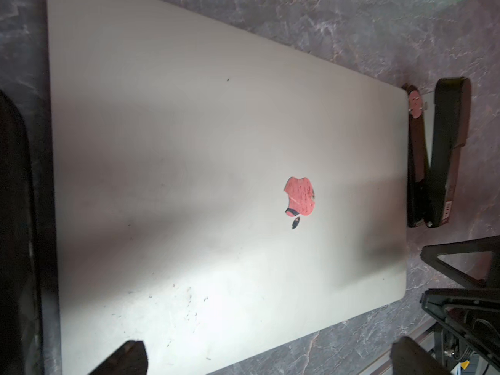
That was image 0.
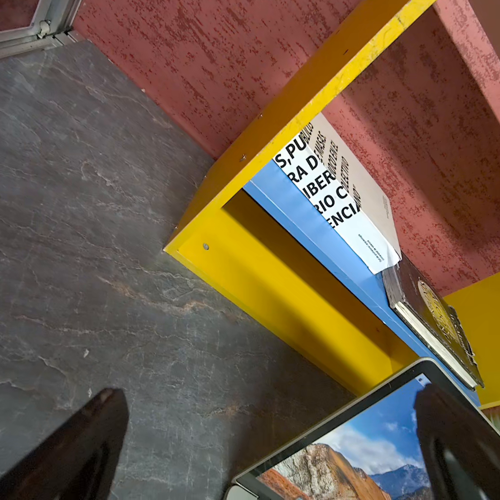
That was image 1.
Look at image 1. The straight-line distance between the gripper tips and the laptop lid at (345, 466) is 230 millimeters.
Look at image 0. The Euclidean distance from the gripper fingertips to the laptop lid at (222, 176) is 105 millimeters.
